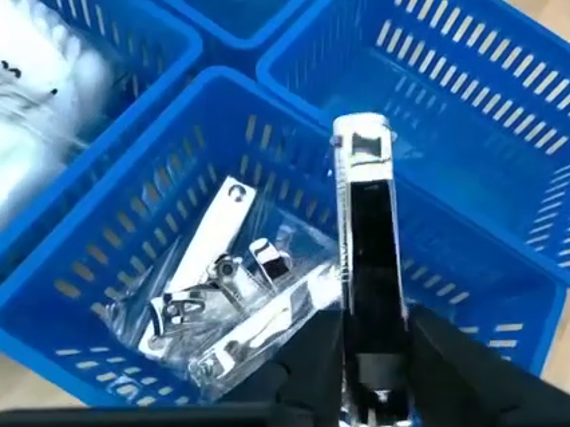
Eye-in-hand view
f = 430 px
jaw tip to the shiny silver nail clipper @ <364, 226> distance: 1.0 in
